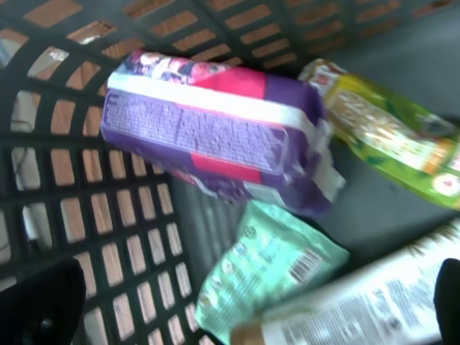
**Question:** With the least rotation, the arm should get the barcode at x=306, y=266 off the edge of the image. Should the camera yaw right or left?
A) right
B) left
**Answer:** B)

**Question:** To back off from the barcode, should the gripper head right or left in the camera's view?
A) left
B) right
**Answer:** A)

